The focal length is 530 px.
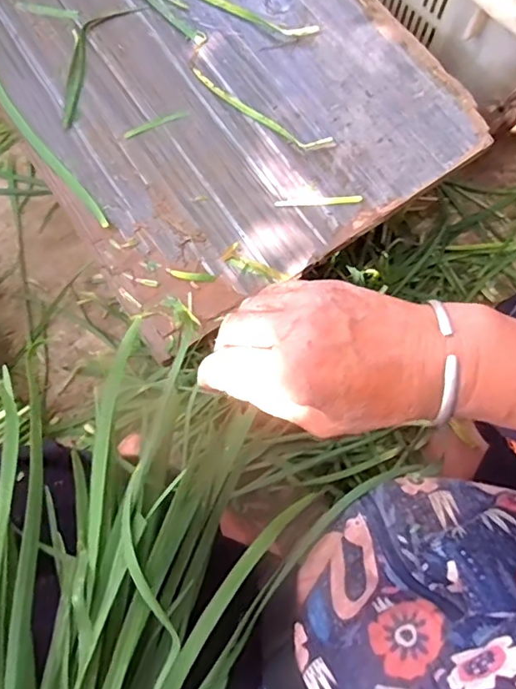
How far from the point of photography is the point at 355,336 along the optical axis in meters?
0.263

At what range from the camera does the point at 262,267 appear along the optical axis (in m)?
0.491

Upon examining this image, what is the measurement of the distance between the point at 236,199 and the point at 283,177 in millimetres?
53

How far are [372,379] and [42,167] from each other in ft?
1.393

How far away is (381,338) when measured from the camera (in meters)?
0.264

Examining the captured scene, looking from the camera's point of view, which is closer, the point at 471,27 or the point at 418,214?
the point at 471,27

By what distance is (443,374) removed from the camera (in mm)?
267

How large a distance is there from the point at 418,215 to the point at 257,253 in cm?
40.9

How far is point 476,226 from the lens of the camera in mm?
786

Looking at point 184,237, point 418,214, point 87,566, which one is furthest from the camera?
point 418,214

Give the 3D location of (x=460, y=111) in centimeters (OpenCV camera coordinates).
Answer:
(20.9, -24.1, 51.7)

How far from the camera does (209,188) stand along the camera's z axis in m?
0.509

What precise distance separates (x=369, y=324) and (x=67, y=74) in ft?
1.544

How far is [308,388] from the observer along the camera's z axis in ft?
0.849

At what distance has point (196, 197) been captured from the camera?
1.664 ft

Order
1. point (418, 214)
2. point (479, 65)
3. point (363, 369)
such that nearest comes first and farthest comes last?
1. point (363, 369)
2. point (479, 65)
3. point (418, 214)

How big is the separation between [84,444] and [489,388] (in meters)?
0.594

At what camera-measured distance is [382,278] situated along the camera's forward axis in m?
0.721

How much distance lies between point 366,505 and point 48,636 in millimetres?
216

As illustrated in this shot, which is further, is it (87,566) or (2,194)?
(2,194)

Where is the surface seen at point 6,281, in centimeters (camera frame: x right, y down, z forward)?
(-39.0, -10.0, 80.1)

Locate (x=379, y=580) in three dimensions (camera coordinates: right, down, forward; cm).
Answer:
(8.0, 15.1, 37.4)
